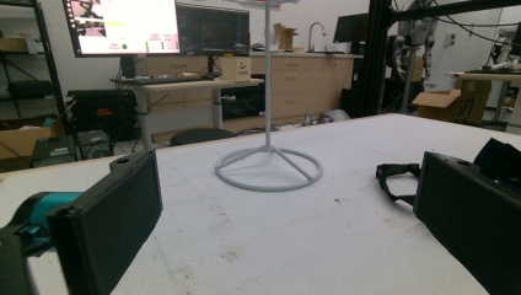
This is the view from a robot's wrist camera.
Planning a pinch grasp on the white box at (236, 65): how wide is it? 177 mm.
